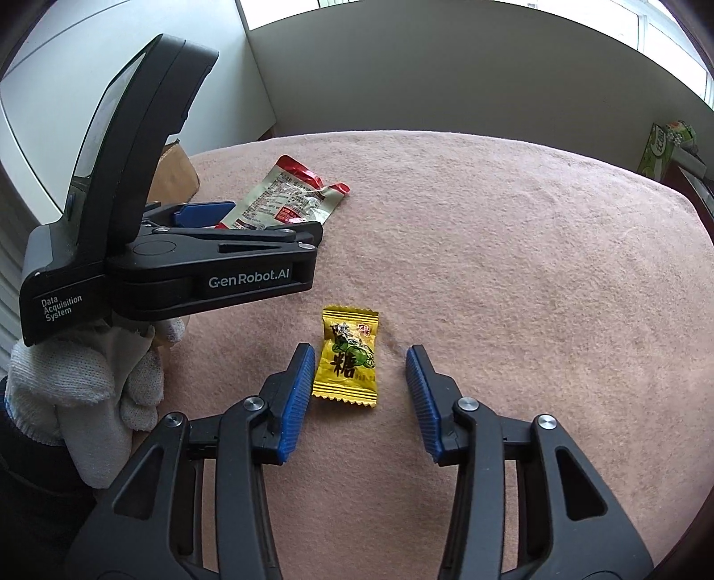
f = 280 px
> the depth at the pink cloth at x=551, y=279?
Its depth is about 5.2 in.
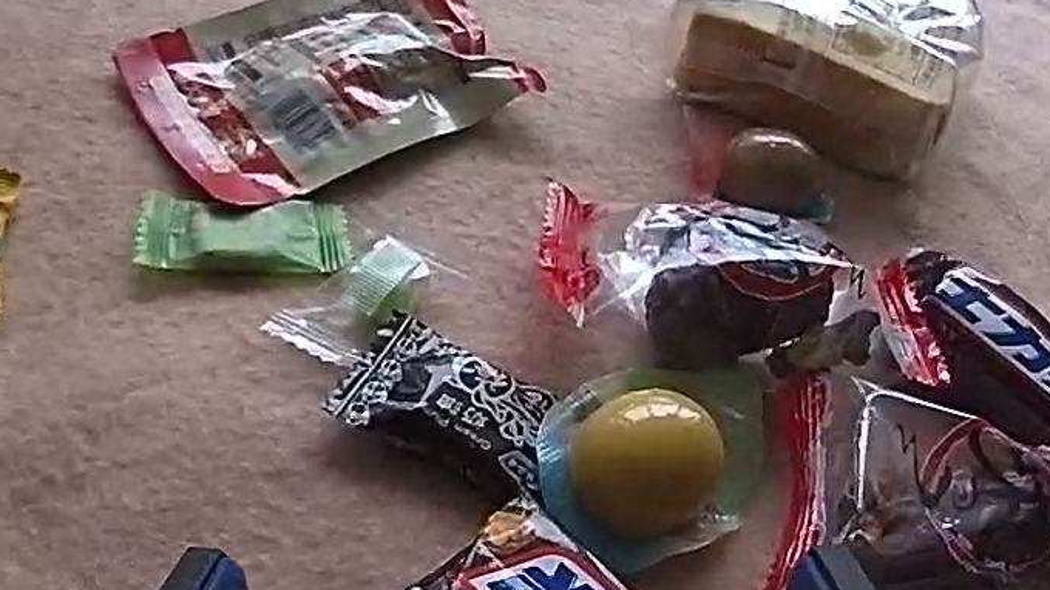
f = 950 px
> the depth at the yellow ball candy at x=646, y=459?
Its depth is about 6.3 in.
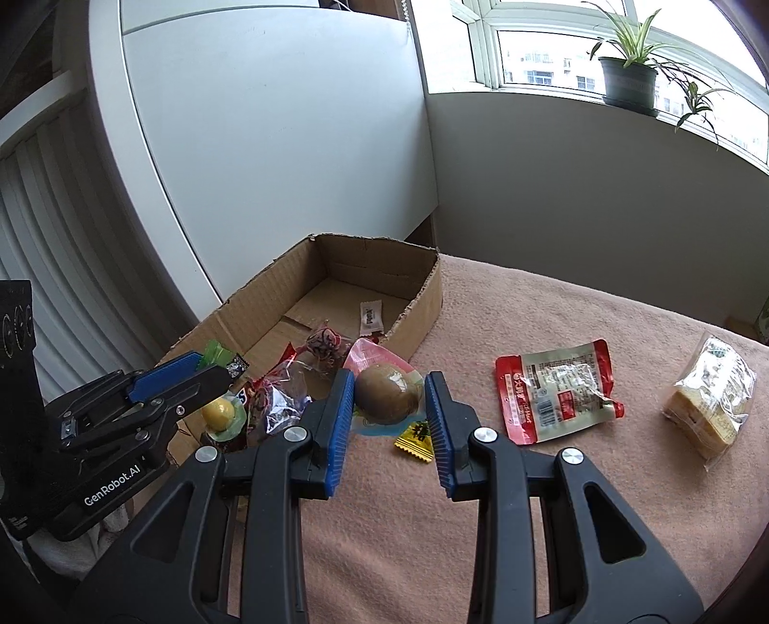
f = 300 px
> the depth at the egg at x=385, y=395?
Its depth is about 4.4 in.
